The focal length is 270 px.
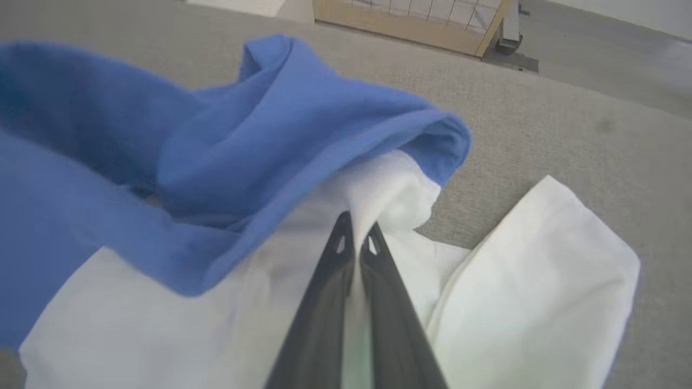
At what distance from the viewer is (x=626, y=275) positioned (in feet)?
0.451

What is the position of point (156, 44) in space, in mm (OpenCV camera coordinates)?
(-158, -125, 215)

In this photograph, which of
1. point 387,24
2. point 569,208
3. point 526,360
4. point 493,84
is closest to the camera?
point 526,360

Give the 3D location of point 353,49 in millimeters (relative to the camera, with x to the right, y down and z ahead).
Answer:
(6, -119, 219)

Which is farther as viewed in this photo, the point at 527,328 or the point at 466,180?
the point at 466,180

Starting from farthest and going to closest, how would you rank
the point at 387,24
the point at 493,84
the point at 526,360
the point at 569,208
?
the point at 387,24 → the point at 493,84 → the point at 569,208 → the point at 526,360

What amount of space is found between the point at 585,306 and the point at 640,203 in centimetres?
9.4

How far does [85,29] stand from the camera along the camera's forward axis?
226 millimetres

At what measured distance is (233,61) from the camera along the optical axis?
0.206 m

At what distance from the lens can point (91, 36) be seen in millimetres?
221

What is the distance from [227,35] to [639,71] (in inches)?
39.10

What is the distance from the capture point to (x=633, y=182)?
174 millimetres

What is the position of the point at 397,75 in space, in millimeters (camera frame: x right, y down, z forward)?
(39, -91, 204)

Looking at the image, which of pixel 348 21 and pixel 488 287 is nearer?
pixel 488 287

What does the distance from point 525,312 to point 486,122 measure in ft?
0.409

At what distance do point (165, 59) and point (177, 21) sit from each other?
51mm

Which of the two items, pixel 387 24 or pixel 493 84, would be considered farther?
pixel 387 24

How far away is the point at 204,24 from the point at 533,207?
29.3 cm

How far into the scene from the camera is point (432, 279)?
5.49 inches

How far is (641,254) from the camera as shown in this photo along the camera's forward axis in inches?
6.04

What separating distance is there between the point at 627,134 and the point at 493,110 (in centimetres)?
10.6

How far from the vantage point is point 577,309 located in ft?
0.436

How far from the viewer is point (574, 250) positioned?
14.7 cm
